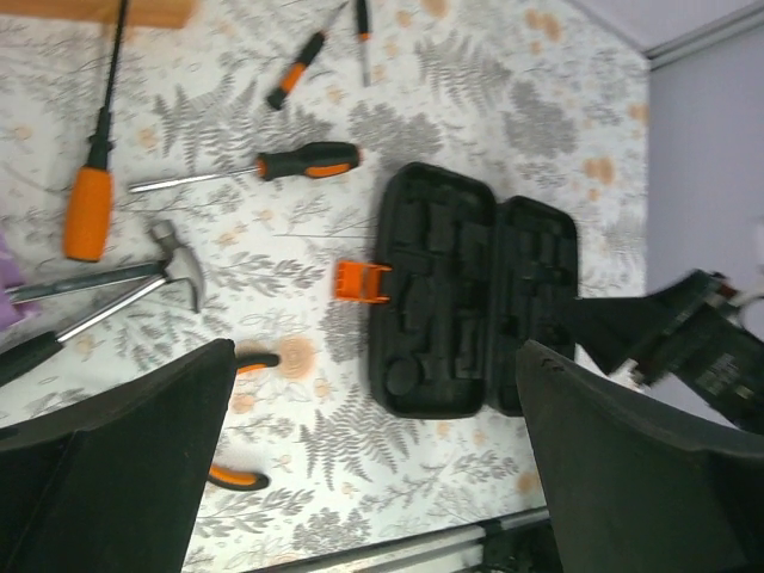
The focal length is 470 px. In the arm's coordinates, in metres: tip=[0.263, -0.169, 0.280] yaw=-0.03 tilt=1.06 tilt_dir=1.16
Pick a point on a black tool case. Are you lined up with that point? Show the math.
Black tool case: pixel (479, 279)
Where the gripper would land, going straight down: (190, 334)
Offset right in the picture ≈ 0.292 m
Offset up in the picture ≈ 0.058 m
Picture right, in the arm's axes = (cos(yaw), sin(yaw)) = (cos(-0.03), sin(-0.03)) = (1.000, -0.030)
Picture up, in the arm's axes = (-sin(yaw), cos(yaw)) = (0.030, 1.000)
Move = offset right × picture right + offset up × picture up = 0.292 × (1.000, -0.030) + 0.058 × (0.030, 1.000) = (0.294, 0.049) m
Target = tip + move = (0.263, -0.169) + (0.294, 0.049) = (0.557, -0.120) m
Distance to move = √(0.294² + 0.049²) = 0.298 m
Lined up (within 0.02 m)? 0.298 ≥ 0.02, so no
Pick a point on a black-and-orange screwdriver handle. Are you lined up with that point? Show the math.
Black-and-orange screwdriver handle: pixel (319, 160)
Where the gripper would land, going straight down: (190, 334)
Offset right in the picture ≈ 0.095 m
Offset up in the picture ≈ 0.151 m
Picture right, in the arm's axes = (cos(yaw), sin(yaw)) = (cos(-0.03), sin(-0.03)) = (1.000, -0.030)
Picture up, in the arm's axes = (-sin(yaw), cos(yaw)) = (0.030, 1.000)
Move = offset right × picture right + offset up × picture up = 0.095 × (1.000, -0.030) + 0.151 × (0.030, 1.000) = (0.100, 0.148) m
Target = tip + move = (0.263, -0.169) + (0.100, 0.148) = (0.363, -0.021) m
Distance to move = √(0.100² + 0.148²) = 0.179 m
Lined up (within 0.02 m)? 0.179 ≥ 0.02, so no
